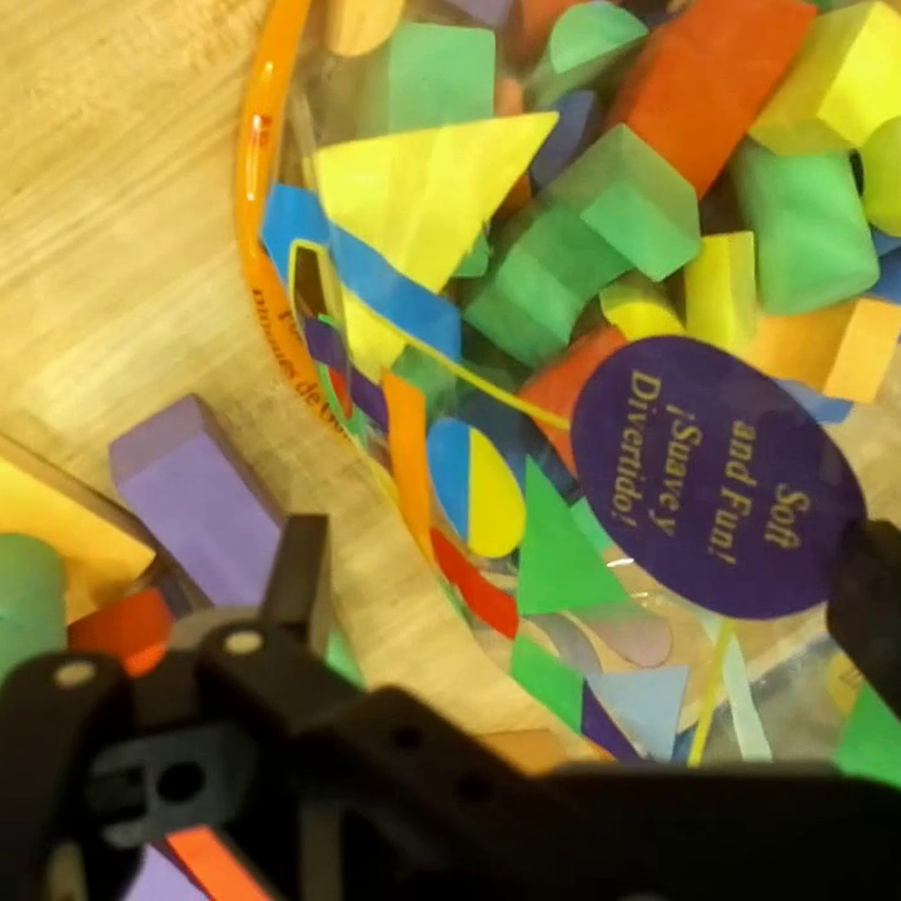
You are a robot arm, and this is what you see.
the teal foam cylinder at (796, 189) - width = 35 millimeters.
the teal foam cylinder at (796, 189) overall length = 52 millimeters.
